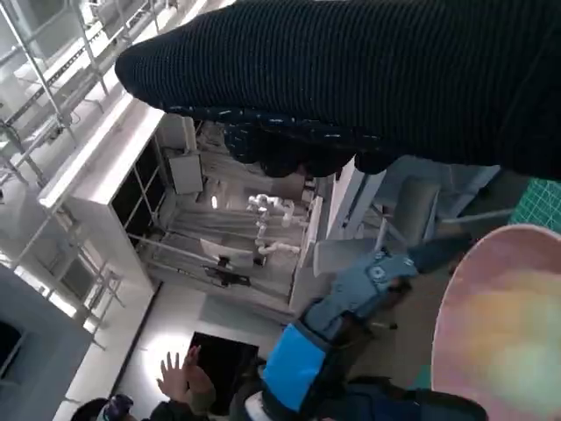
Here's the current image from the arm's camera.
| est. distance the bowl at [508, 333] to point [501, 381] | 4.0 centimetres. |
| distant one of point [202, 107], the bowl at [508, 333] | The bowl at [508, 333]. |
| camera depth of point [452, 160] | 8.9 centimetres. |
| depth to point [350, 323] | 21.3 centimetres. |
